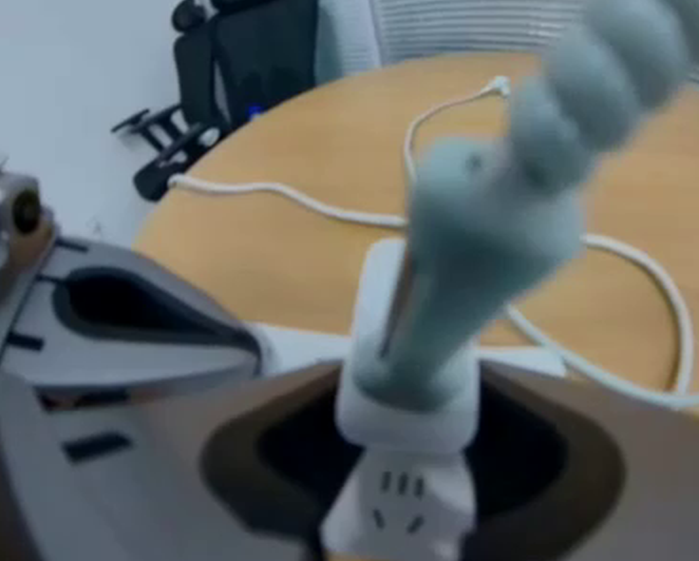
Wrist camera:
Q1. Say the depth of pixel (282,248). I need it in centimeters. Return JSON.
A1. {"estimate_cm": 23.9}

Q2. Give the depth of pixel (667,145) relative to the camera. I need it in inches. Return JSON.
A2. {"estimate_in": 6.8}

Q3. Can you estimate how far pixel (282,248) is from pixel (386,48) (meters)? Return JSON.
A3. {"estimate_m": 0.864}

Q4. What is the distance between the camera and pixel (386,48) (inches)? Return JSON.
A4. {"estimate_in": 28.3}

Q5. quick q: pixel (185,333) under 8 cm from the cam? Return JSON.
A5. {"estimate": false}

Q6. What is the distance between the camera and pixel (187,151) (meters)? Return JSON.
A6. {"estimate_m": 1.179}

